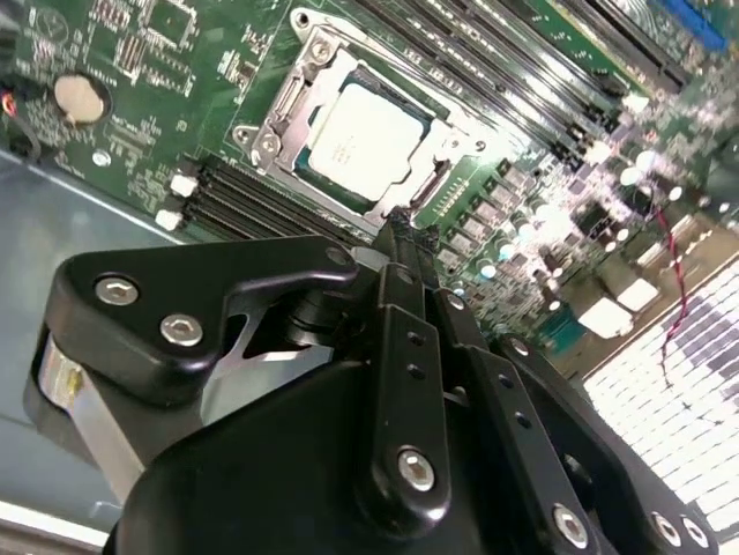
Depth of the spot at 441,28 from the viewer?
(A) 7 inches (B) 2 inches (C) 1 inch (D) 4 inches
(A) 7 inches
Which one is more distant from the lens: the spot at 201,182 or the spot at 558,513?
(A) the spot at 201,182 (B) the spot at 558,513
(A) the spot at 201,182
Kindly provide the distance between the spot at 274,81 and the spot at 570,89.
5 inches
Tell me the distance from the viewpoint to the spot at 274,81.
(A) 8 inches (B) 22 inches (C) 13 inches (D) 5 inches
(A) 8 inches
